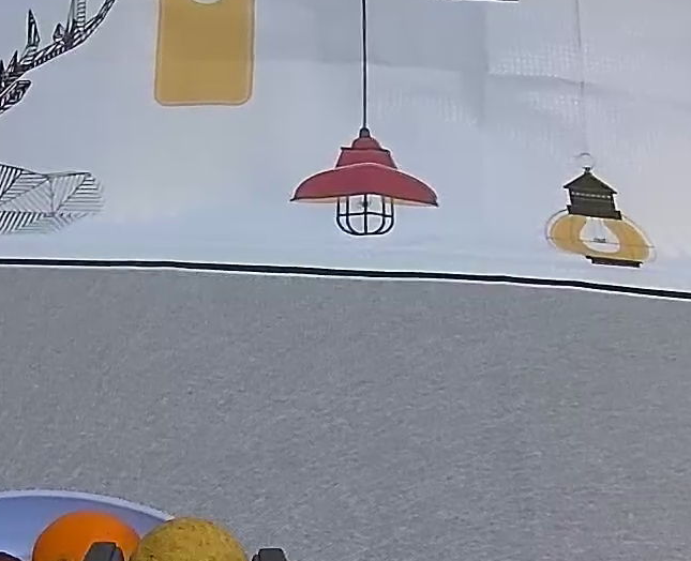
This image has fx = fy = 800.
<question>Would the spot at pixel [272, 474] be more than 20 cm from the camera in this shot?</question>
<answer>yes</answer>
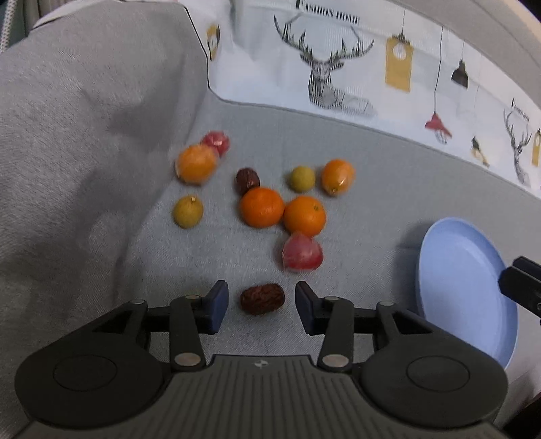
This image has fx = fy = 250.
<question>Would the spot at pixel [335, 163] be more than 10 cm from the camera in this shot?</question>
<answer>yes</answer>
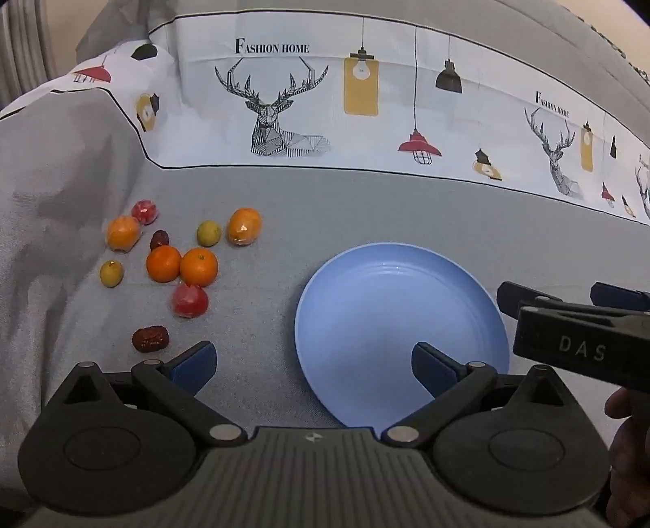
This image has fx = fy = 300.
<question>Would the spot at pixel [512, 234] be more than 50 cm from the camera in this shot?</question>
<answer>no</answer>
